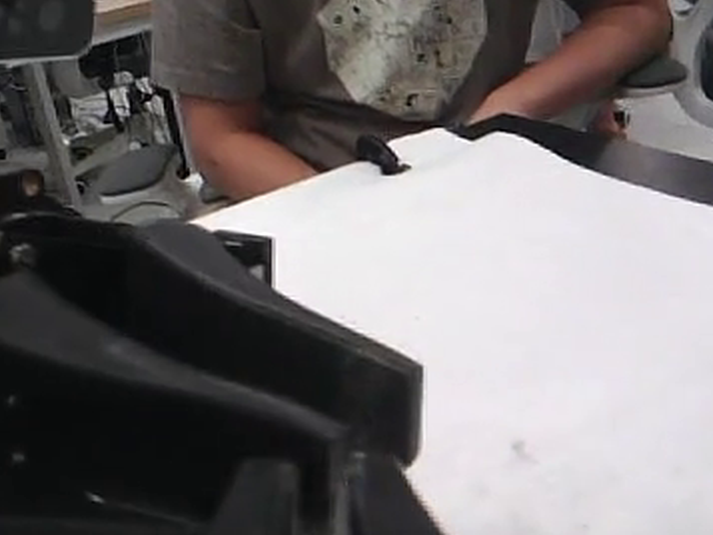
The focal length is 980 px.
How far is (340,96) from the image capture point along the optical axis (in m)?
1.077

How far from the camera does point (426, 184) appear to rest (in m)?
0.768

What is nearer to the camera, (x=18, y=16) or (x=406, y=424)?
(x=406, y=424)

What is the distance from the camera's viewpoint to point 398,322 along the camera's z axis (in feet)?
1.881

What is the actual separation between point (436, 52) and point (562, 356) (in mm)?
620

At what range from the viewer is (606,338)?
1.722ft

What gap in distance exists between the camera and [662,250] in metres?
0.607

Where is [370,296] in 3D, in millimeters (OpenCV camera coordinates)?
(9, 18, 607)

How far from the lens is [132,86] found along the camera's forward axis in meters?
3.406

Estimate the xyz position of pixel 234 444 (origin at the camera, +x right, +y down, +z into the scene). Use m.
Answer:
(-0.021, 0.030, 0.166)

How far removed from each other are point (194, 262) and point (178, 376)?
0.146 ft

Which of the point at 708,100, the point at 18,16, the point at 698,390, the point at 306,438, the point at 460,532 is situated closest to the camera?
the point at 306,438

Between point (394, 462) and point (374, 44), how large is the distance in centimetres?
96.8

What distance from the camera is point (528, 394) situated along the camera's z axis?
487 millimetres

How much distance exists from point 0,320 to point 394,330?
1.315 feet

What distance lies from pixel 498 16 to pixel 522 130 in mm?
275

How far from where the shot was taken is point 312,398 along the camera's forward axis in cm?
19.5

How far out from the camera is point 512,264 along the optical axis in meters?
0.618

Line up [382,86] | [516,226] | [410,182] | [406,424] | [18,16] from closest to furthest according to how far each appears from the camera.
[406,424]
[18,16]
[516,226]
[410,182]
[382,86]

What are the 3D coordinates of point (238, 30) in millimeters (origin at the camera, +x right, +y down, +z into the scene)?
(-127, -256, 1050)

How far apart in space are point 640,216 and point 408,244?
0.153m

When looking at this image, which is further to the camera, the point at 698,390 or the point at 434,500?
the point at 698,390

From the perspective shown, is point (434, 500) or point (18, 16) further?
point (434, 500)
